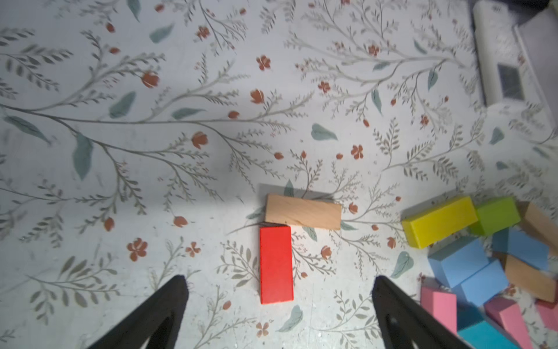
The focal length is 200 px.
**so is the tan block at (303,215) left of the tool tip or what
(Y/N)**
N

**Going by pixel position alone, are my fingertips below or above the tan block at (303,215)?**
below

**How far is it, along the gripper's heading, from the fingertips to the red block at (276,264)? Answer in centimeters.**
approximately 5.9cm

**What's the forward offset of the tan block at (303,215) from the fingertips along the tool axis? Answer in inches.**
approximately 3.4in

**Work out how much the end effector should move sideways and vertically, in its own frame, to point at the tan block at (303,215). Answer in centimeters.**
right: 2.3cm / down: 3.0cm

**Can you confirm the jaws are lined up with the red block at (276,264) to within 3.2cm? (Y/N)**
N

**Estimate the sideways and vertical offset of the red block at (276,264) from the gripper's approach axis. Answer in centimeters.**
left: 0.2cm / down: 5.8cm

